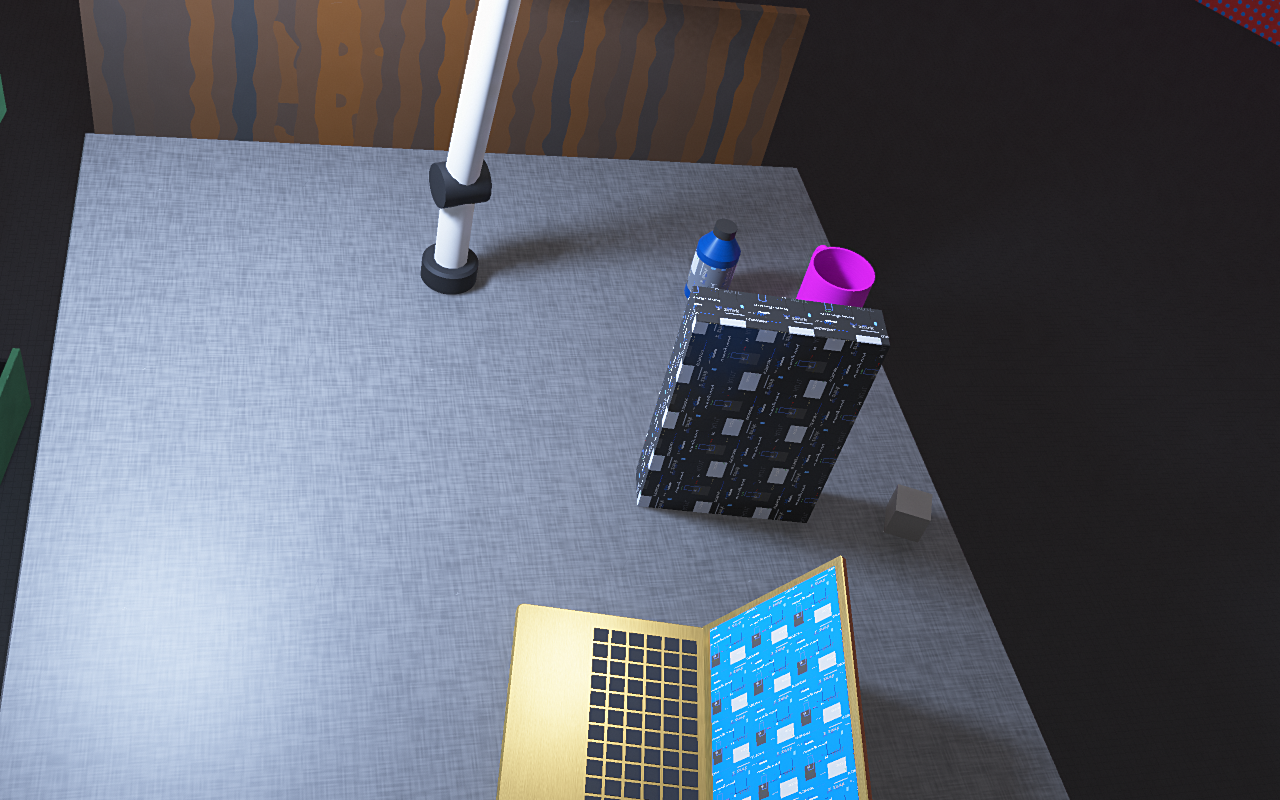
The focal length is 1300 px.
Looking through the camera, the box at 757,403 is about 139 centimetres away.
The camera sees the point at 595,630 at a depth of 137 centimetres.
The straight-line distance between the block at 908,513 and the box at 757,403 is 27 centimetres.
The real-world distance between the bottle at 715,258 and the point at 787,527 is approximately 39 centimetres.
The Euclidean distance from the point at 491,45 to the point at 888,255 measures 186 centimetres.
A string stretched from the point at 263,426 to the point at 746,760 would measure 66 centimetres.
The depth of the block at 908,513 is 153 centimetres.
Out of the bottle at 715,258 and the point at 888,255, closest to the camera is the bottle at 715,258.
